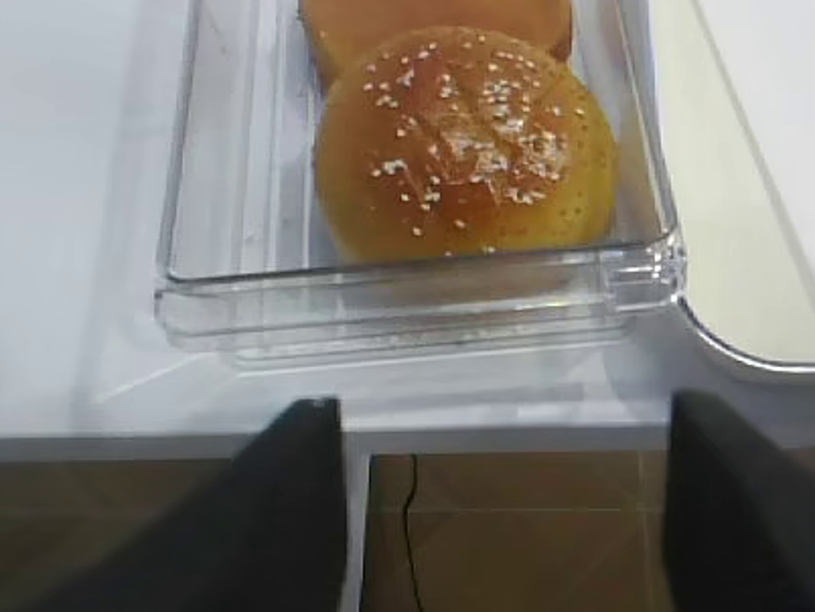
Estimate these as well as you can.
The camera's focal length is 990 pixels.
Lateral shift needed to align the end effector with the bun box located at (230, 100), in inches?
Left by 3.6 in
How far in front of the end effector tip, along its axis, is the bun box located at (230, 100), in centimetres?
24.4 cm
